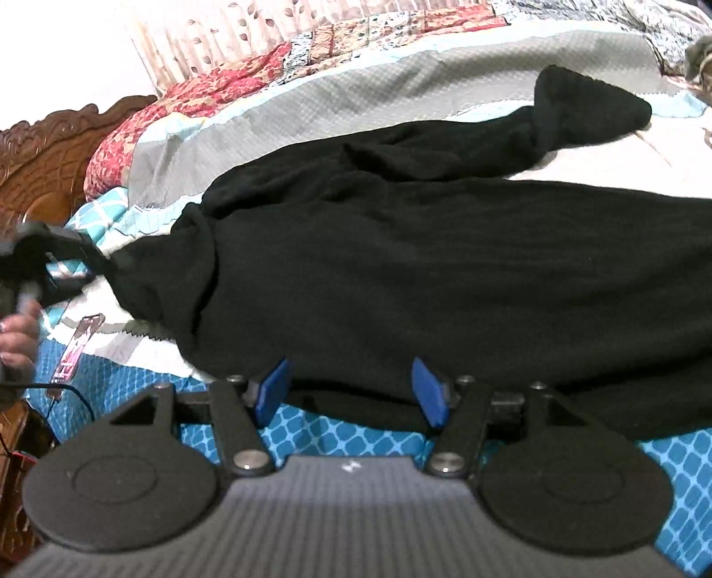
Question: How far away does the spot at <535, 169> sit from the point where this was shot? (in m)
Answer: Roughly 0.245 m.

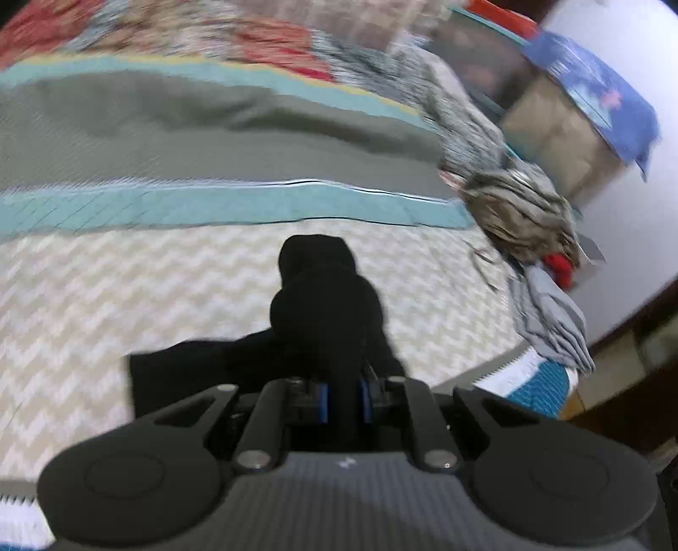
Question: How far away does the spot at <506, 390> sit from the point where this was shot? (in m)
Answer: Roughly 0.395 m.

